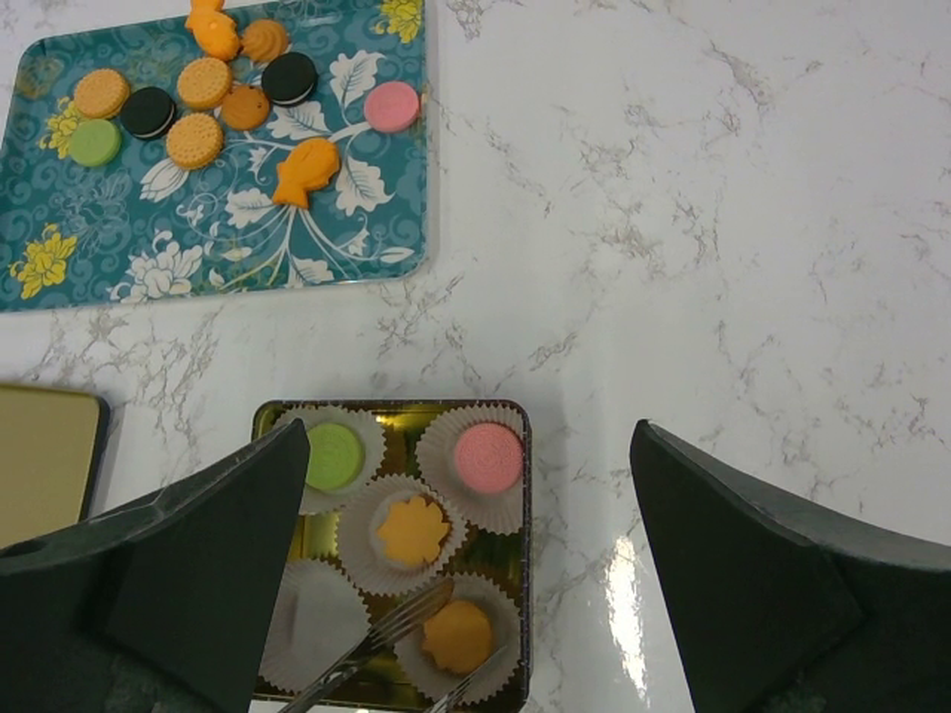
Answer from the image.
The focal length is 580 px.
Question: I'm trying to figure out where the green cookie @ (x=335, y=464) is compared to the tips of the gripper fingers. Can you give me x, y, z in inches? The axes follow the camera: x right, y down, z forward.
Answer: (-3.5, 1.9, 9.3)

